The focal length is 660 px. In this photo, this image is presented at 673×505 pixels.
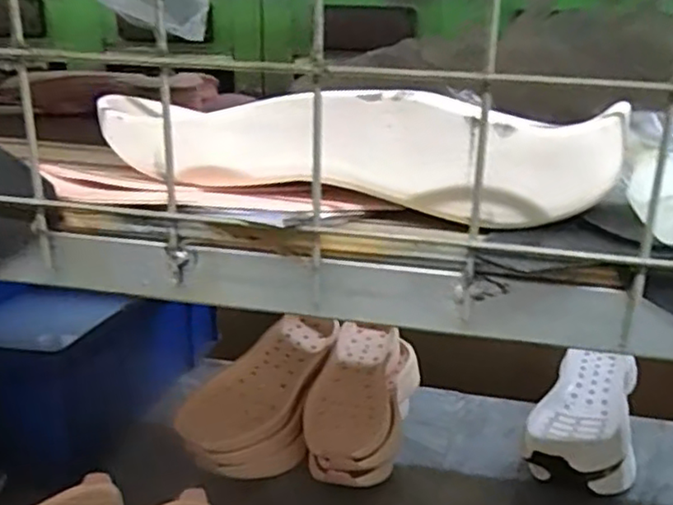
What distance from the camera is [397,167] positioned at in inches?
11.91

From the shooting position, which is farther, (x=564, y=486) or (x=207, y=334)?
(x=207, y=334)

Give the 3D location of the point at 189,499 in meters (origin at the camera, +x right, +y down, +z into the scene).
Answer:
(-0.146, 0.248, 0.658)

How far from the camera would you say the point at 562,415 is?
0.813 metres

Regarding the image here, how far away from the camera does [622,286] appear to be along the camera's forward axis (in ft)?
0.867

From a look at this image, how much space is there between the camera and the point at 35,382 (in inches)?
27.59

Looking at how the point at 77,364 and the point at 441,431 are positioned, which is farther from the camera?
the point at 441,431

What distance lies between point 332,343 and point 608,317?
2.084 ft

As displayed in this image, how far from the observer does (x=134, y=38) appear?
2445mm

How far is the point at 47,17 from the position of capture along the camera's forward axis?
253.8cm

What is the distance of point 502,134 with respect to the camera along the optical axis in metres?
0.282

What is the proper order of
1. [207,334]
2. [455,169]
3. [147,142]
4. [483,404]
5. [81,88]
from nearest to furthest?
[455,169]
[147,142]
[81,88]
[483,404]
[207,334]

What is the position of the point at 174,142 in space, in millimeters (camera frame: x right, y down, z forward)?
(-77, -52, 326)

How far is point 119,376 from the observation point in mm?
780

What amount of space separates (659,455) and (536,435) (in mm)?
201

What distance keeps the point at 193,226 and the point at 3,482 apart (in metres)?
0.552

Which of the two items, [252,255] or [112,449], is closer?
[252,255]

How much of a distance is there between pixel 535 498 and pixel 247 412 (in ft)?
1.135

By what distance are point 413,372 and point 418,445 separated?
107mm

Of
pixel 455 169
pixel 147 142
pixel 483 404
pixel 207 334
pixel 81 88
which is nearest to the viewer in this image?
pixel 455 169

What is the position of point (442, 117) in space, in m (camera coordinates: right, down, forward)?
(0.046, -0.058, 0.285)

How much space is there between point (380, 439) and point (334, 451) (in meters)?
0.054

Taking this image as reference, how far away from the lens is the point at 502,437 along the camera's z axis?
0.855 m
